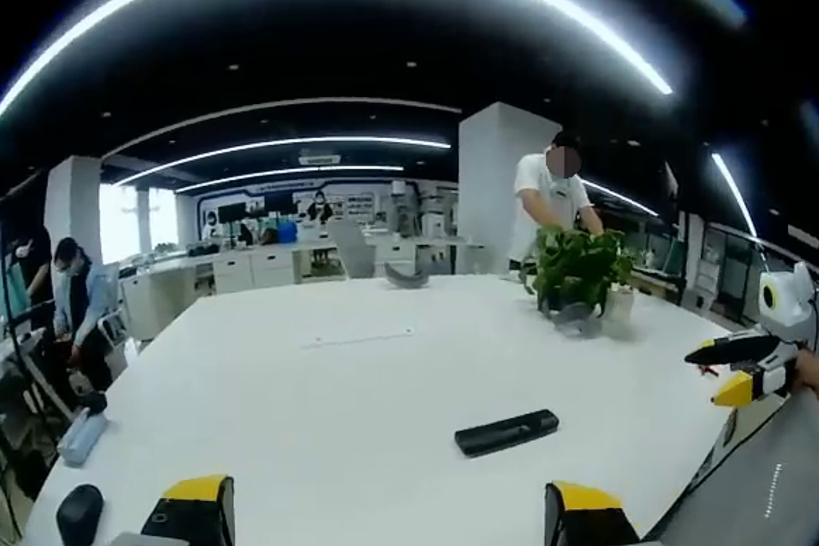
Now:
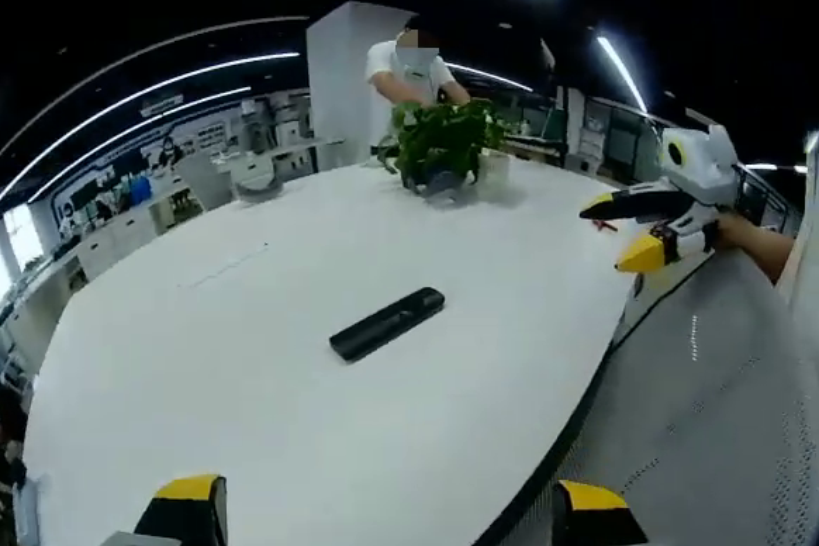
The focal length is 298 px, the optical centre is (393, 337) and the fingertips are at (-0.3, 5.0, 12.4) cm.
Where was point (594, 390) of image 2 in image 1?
[663, 526]
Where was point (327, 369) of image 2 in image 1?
[447, 459]
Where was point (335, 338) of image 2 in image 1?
[460, 433]
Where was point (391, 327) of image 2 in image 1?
[510, 436]
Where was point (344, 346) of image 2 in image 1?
[466, 442]
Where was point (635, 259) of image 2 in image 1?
[729, 392]
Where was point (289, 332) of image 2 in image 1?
[418, 417]
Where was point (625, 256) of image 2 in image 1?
[721, 390]
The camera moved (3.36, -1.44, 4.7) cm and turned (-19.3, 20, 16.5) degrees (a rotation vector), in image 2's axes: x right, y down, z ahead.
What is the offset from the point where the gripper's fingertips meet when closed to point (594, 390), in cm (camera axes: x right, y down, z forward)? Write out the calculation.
In image 1: (663, 526)
Lens distortion: too large to triangulate
Depth by eye ≈ 26.9 cm
Right of the camera ≈ 22.0 cm
Down from the camera ≈ 5.8 cm
Offset = (right, down, depth) − fingertips = (22.0, 5.8, 26.9) − (-0.3, 5.0, 12.4) = (22.3, 0.8, 14.5) cm
Between the fingers? no
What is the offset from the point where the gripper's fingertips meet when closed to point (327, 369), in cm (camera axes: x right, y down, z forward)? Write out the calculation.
In image 1: (447, 459)
Lens distortion: too large to triangulate
Depth by eye ≈ 30.5 cm
Right of the camera ≈ -7.0 cm
Down from the camera ≈ 3.4 cm
Offset = (right, down, depth) − fingertips = (-7.0, 3.4, 30.5) − (-0.3, 5.0, 12.4) = (-6.7, -1.6, 18.1) cm
Between the fingers? no
